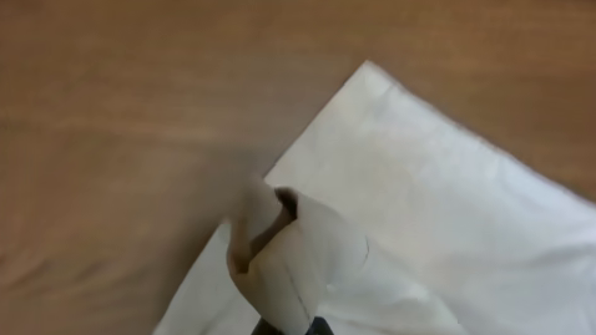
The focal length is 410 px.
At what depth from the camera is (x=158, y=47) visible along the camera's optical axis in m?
0.303

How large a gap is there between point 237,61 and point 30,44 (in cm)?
14.7

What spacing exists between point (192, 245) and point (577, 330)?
29.8 centimetres

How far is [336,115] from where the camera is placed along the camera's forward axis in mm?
309

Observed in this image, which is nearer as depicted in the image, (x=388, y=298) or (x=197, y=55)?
(x=388, y=298)

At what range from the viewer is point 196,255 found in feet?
0.920

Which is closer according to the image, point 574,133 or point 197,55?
point 197,55

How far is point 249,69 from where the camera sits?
30.8 cm

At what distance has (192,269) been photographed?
27.9 centimetres

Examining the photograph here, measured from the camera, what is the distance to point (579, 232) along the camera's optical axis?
0.315 metres

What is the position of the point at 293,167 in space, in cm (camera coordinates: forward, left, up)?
(29.9, 0.3, 0.0)

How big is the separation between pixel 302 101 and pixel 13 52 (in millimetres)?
209

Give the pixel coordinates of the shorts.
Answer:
(272, 264)

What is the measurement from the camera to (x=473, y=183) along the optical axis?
31.2 centimetres

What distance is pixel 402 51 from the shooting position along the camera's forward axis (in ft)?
1.062

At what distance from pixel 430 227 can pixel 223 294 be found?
16.0cm

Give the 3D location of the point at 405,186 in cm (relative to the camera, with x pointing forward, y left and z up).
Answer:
(30.6, -8.1, -1.4)

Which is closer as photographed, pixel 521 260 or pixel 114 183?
pixel 114 183
